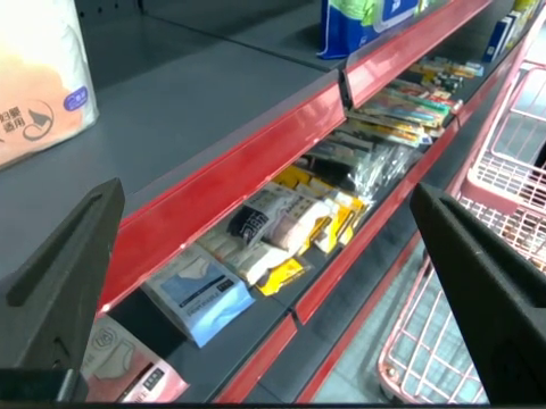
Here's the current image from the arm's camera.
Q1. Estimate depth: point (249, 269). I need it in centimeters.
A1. Around 63.8 cm.

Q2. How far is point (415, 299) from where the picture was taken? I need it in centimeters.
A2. Around 115.9 cm.

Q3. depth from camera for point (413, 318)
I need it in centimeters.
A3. Around 114.3 cm.

